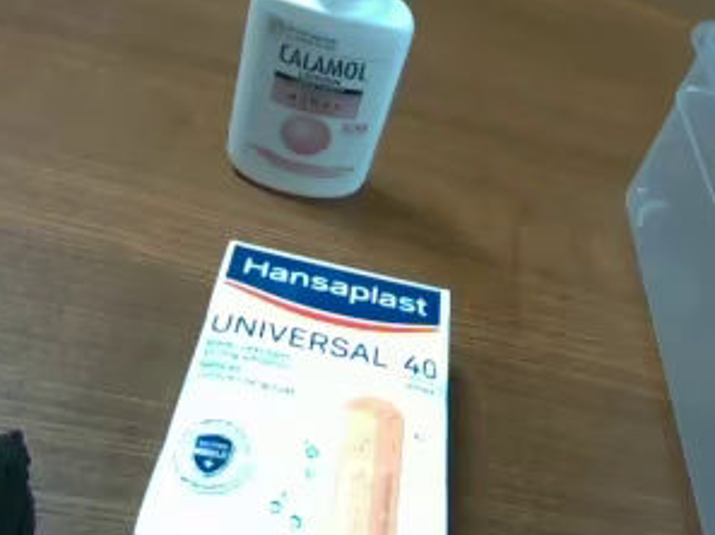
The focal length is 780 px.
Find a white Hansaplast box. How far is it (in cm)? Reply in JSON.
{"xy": [292, 531], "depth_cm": 20.3}
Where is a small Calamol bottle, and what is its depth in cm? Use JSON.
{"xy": [328, 25], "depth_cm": 28.7}
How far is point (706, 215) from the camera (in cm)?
32.2
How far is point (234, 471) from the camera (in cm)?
21.0
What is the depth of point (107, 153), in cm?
33.6
